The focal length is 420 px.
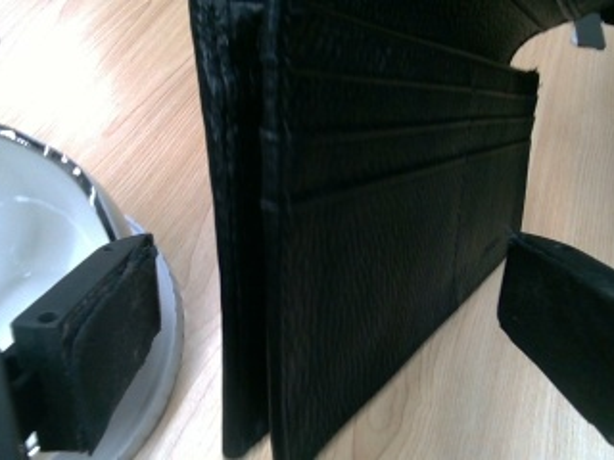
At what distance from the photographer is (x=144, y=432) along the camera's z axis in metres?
0.185

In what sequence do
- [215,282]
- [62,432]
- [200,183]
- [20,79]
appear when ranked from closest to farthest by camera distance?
[62,432] → [215,282] → [200,183] → [20,79]

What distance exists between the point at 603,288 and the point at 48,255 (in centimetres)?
22.4

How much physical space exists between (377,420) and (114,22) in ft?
1.159

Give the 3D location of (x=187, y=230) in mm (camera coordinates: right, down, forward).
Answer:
(-71, 1, 244)

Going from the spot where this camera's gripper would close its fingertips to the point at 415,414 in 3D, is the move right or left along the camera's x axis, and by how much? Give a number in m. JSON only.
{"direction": "right", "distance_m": 0.049}

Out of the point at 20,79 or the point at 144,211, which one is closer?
the point at 144,211

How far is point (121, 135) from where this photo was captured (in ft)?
0.909

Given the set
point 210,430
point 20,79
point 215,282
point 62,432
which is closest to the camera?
point 62,432

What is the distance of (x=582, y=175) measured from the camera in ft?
0.914

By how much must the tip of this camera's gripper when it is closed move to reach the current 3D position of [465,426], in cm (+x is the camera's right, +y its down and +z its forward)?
(7.2, 8.6, 8.8)

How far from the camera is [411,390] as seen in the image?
208 millimetres

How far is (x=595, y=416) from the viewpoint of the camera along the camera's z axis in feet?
0.232

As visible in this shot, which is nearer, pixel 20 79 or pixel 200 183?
pixel 200 183

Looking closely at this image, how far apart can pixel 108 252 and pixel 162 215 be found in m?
0.171

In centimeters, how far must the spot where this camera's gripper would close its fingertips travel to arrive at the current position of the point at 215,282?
13.0

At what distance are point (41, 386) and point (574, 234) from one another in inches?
11.03

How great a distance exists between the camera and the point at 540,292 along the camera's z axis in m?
0.083

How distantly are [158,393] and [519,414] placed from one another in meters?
0.172

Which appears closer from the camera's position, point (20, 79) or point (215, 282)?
point (215, 282)

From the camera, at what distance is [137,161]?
266mm

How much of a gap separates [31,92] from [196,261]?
19.2 centimetres

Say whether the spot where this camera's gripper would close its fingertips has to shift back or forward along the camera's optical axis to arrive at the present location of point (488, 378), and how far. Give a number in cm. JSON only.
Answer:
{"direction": "forward", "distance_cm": 9.9}

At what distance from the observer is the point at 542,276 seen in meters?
0.082

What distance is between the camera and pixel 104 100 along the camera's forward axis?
0.957 feet

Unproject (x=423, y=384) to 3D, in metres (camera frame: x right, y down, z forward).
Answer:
(0.057, 0.077, 0.210)

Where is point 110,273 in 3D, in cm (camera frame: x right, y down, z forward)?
(-3.7, 0.8, 7.6)
